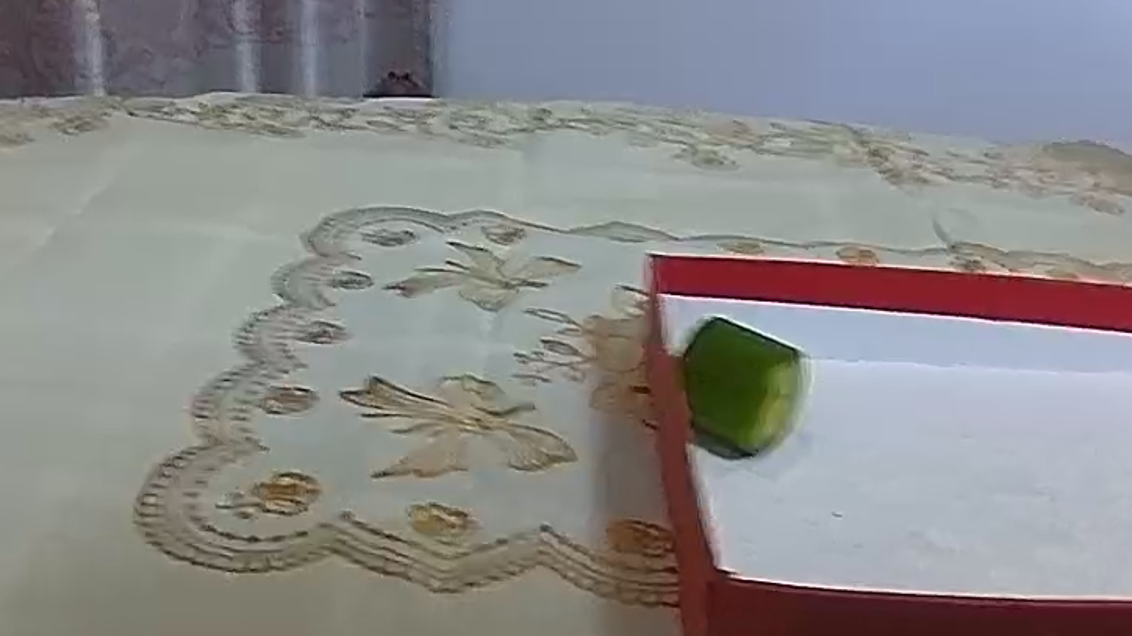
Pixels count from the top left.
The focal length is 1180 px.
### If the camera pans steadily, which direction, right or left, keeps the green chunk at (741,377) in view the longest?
right

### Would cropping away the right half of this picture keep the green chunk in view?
no

